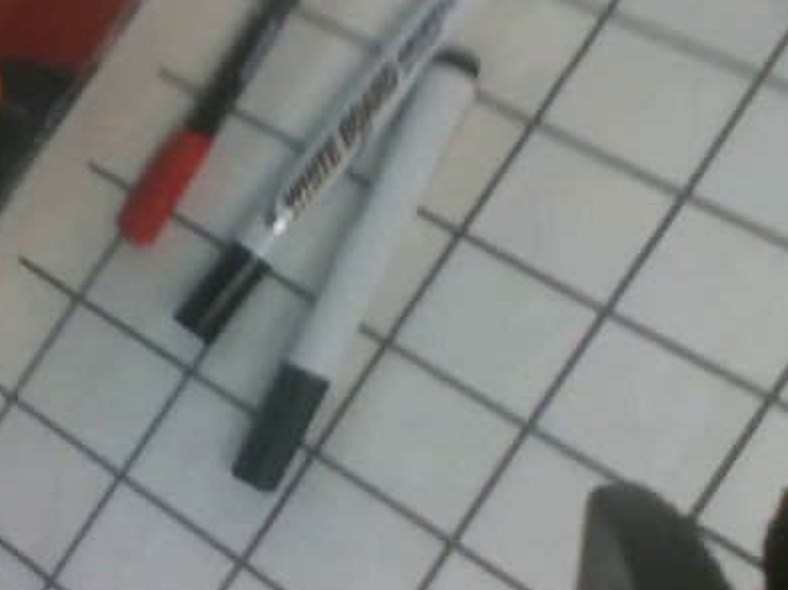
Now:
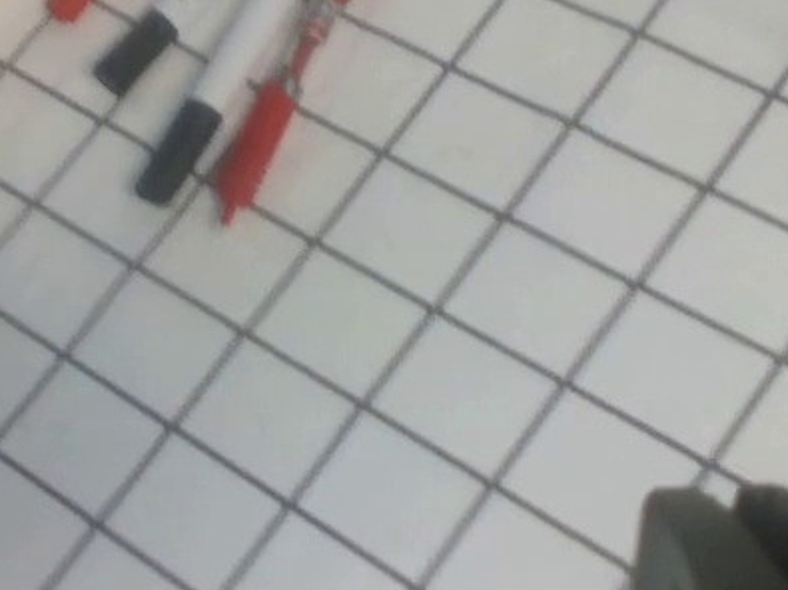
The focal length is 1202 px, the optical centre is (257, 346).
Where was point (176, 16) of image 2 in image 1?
[266, 249]
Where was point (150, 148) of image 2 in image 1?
[249, 409]
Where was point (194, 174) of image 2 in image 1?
[303, 446]
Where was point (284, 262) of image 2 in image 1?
[418, 570]
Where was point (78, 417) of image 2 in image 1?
out of view
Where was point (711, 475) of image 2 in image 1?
out of view
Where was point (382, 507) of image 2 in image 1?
out of view
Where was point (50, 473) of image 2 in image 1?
out of view
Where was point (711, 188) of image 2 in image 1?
out of view
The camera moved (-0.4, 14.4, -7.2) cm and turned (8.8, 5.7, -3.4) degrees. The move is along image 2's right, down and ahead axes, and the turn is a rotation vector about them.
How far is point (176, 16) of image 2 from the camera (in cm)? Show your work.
Match in image 1: (266, 249)
Lens distortion: small
With the camera's turn undone = (266, 249) rotated by (-8.8, -5.7, 3.4) degrees = (146, 431)
Shift in y = 431 - 16 = 415 px
Pixels from centre = 431 - 346 = 85 px
Depth = (focal length * move down - pixels from centre * move ahead) / shift = (1202 * 14.4 - 85 * (-7.2)) / 415 = (17308.8 - (-612)) / 415 = 17920.8 / 415 = 43.2 cm
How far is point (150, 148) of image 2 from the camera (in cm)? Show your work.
Match in image 1: (249, 409)
Lens distortion: small
With the camera's turn undone = (249, 409) rotated by (-8.8, -5.7, 3.4) degrees = (118, 594)
Shift in y = 594 - 148 = 446 px
Pixels from centre = 594 - 346 = 248 px
Depth = (focal length * move down - pixels from centre * move ahead) / shift = (1202 * 14.4 - 248 * (-7.2)) / 446 = (17308.8 - (-1785.6)) / 446 = 19094.4 / 446 = 42.8 cm
